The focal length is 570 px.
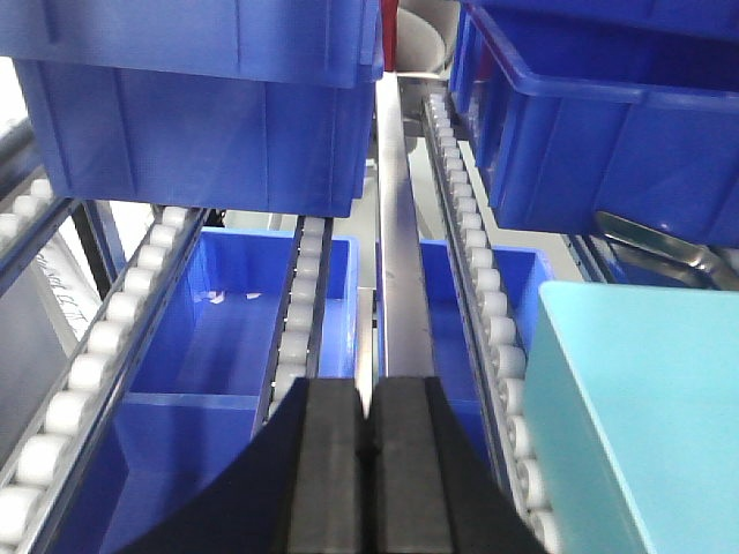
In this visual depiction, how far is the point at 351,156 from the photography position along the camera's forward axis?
1.874ft

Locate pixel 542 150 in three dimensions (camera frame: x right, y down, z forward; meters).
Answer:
(0.189, -0.103, 0.580)

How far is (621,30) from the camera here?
851 millimetres

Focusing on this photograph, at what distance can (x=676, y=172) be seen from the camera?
0.574 m

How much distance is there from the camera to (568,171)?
0.590m

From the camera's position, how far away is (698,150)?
553mm

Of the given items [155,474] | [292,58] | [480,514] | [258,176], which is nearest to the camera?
[480,514]

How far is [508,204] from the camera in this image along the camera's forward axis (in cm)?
62.2

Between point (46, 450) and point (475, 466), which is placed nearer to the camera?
point (475, 466)

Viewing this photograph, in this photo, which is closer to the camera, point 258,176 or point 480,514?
point 480,514

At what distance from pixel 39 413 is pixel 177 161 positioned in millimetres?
272

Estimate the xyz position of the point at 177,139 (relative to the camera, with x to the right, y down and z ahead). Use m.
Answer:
(-0.174, -0.110, 0.559)

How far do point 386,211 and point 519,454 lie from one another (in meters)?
0.272

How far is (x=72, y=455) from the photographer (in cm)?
38.2

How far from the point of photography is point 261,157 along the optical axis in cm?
57.1

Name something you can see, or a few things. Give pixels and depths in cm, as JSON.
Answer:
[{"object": "pale cyan bin", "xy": [635, 417], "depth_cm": 42.0}, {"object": "steel divider", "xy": [398, 231], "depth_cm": 55.2}]

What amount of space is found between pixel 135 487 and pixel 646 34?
112.1cm

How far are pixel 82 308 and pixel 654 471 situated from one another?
1.089 metres
